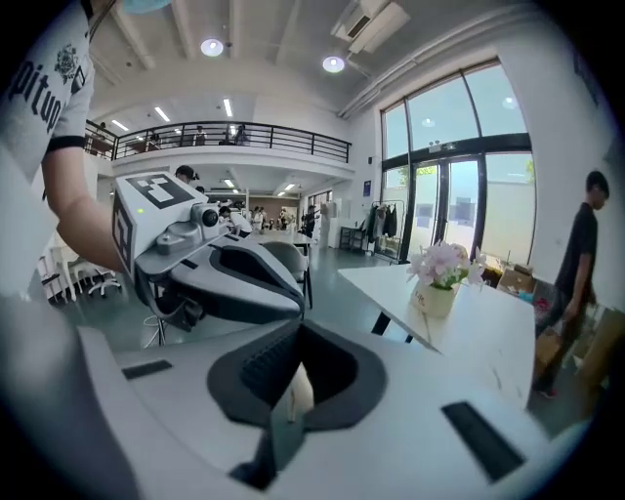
Depth comparison of the spot at (352, 242) and the spot at (265, 143): the farther is the spot at (352, 242).
Along the camera's viewing axis, the black railing at (226, 136) is 10.8 feet out.
From where the picture was taken, the spot at (322, 211) is about 17.7 feet away.
The direct distance between the spot at (289, 136) and the black railing at (226, 136) works out to 6.1 feet.
